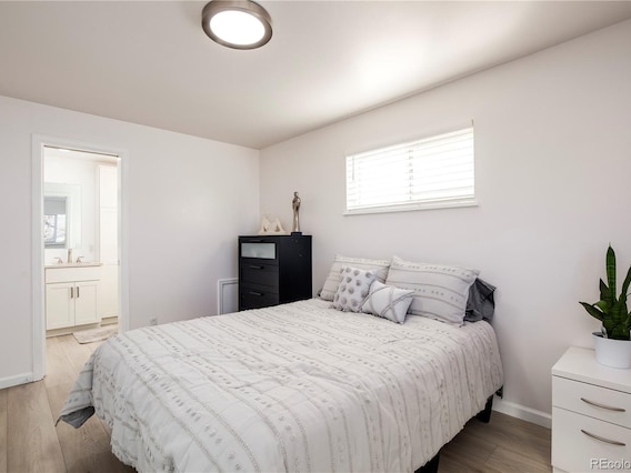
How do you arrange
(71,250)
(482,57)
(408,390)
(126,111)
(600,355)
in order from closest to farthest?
(408,390) < (600,355) < (482,57) < (126,111) < (71,250)

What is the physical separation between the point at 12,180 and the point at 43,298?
1.08 m

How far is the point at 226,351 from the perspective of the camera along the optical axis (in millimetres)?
1636

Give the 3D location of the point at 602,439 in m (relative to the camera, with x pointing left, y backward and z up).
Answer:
(-1.37, -1.57, -0.97)

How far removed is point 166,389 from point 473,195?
234 centimetres

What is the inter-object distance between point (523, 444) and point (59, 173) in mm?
6120

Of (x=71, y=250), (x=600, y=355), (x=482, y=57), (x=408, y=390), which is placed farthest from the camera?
(x=71, y=250)

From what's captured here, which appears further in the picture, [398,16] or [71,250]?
[71,250]

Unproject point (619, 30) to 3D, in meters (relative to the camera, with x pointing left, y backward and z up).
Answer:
(-1.76, -1.92, 1.20)

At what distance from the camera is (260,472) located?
879mm

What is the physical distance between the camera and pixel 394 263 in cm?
267

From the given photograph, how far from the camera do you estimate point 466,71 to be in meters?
2.43

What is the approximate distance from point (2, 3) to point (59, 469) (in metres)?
2.47

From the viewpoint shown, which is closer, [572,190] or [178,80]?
[572,190]

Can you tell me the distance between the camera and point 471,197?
2.49 m

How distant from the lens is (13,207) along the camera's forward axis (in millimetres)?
2730

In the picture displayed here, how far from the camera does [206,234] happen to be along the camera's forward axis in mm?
3977

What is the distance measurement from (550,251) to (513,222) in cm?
28

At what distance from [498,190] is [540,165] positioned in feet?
0.93

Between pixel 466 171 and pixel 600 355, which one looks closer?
pixel 600 355

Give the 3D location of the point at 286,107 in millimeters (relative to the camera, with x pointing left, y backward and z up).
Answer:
(283, -3028, 1226)

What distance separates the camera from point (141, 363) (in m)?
1.47

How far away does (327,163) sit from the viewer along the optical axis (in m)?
3.59
